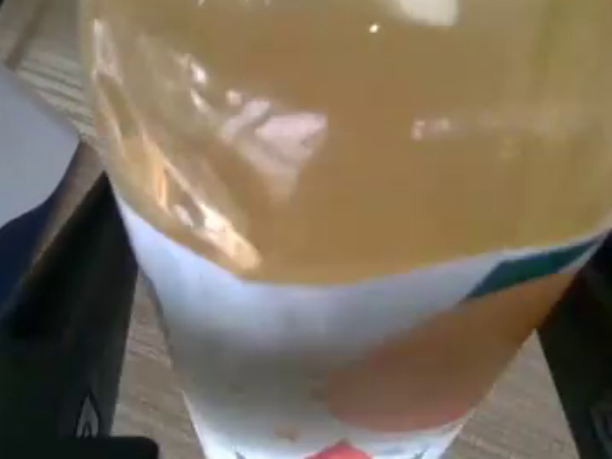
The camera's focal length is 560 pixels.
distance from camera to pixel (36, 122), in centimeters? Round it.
15

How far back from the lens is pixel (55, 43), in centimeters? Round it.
19

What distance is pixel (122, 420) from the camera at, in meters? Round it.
0.17

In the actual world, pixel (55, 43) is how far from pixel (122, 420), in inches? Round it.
5

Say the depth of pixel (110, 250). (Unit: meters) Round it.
0.10

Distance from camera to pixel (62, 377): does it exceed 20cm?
No

